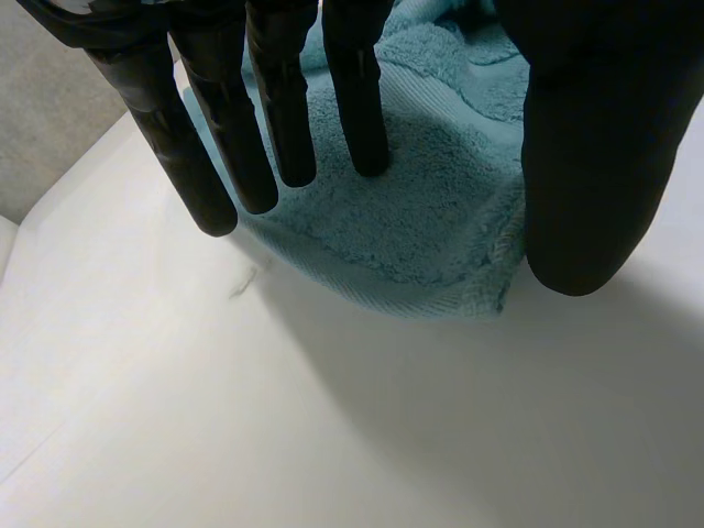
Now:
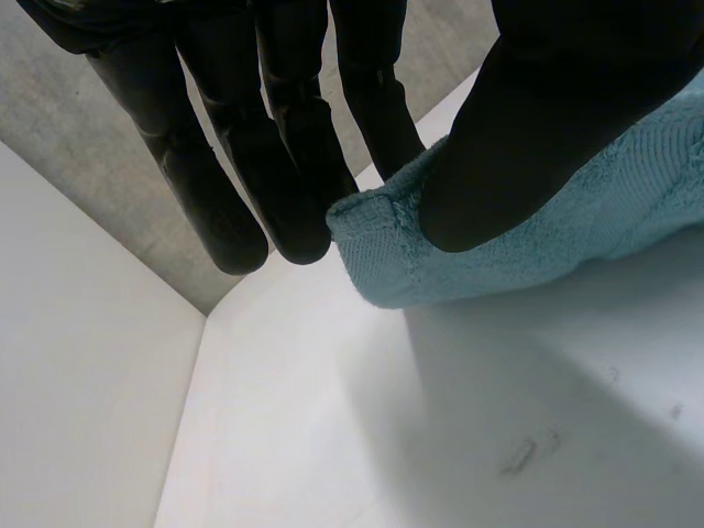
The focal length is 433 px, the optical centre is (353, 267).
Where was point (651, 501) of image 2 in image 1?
[311, 290]
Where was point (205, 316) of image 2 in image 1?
[17, 225]
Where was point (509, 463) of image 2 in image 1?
[237, 289]
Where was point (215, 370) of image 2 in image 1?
[23, 273]
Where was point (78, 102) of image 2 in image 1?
out of view
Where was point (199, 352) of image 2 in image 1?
[9, 261]
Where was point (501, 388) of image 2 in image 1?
[243, 235]
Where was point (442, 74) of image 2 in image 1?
out of view
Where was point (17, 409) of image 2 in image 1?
out of view
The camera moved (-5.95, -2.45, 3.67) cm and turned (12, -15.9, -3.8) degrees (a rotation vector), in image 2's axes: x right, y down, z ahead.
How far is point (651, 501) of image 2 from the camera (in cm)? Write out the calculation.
Match in image 1: (311, 290)
Lens distortion: small
Without the rotation = (311, 290) rotated by (-12, 15.9, 3.8) degrees = (428, 386)
Shift in x = 428 - 651 = -223 px
Pixels from centre = 428 - 353 = 75 px
Depth = (focal length * move right - pixels from centre * move ahead) / shift = (433 * (-5.95) - 75 * 3.67) / (-223) = (-2576.35 - 275.25) / (-223) = -2851.6 / (-223) = 12.8 cm
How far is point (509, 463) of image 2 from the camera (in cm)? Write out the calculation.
Match in image 1: (237, 289)
Lens distortion: small
Without the rotation = (237, 289) rotated by (-12, 15.9, 3.8) degrees = (354, 376)
Shift in x = 354 - 509 = -155 px
Pixels from centre = 354 - 353 = 1 px
Depth = (focal length * move right - pixels from centre * move ahead) / shift = (433 * (-5.95) - 1 * 3.67) / (-155) = (-2576.35 - 3.67) / (-155) = -2580.02 / (-155) = 16.6 cm
